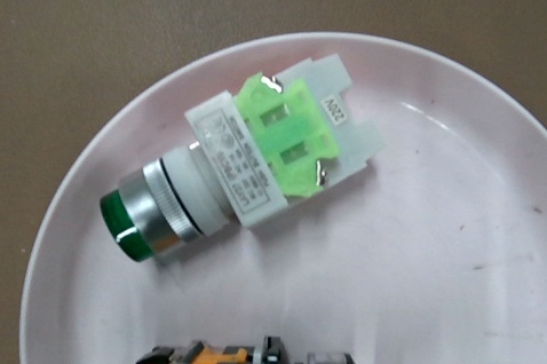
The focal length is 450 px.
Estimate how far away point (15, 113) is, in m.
0.149
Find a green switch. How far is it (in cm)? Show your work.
Location: (244, 166)
Edges: (107, 224), (344, 105)
Apparent size = sqrt((344 - 107)^2 + (224 - 105)^2) = 265 px
Actual size: about 7.7 cm
Distance = focal length * actual size / apparent size = 450 * 7.7 / 265 = 13.1 cm
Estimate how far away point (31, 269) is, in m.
0.130
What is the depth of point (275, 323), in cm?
15.0
